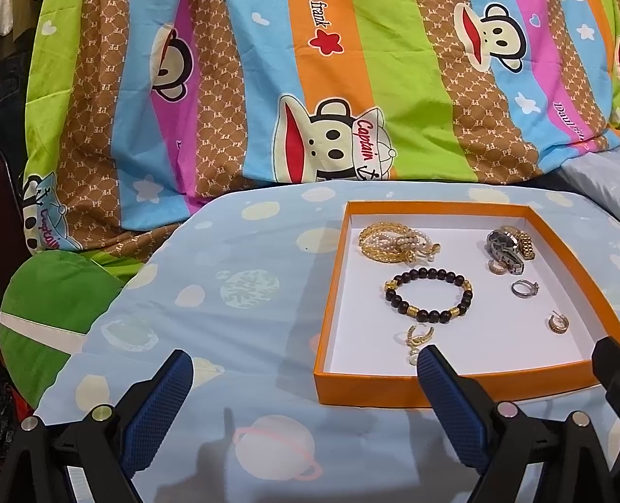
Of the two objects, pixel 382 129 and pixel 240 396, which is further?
pixel 382 129

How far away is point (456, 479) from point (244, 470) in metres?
0.109

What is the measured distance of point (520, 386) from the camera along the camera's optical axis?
116 mm

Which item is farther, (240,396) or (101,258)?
(101,258)

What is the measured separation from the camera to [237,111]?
0.530 meters

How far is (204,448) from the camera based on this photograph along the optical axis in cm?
13.3

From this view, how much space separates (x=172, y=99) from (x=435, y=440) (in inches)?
27.74

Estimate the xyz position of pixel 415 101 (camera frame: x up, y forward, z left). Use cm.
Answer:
(27.5, 47.1, -19.4)

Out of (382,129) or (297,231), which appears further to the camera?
(382,129)

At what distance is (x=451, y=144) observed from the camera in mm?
479

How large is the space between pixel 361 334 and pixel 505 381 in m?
0.102

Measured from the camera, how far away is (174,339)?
0.684ft

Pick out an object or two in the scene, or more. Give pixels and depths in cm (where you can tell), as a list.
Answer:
- gold drop earring [419, 338]: 18.1 cm
- orange tray [377, 390]: 13.7 cm
- black bead bracelet [429, 296]
- gold hoop earring [558, 324]
- green cushion [52, 309]: 32.4 cm
- striped monkey-print quilt [303, 73]: 47.3 cm

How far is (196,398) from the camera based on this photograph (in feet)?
0.536

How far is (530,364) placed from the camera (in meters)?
0.144

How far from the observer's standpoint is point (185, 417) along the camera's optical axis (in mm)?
151

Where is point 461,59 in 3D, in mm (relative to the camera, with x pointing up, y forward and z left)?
(403, 466, -317)

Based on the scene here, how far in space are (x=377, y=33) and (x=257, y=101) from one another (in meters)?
0.286
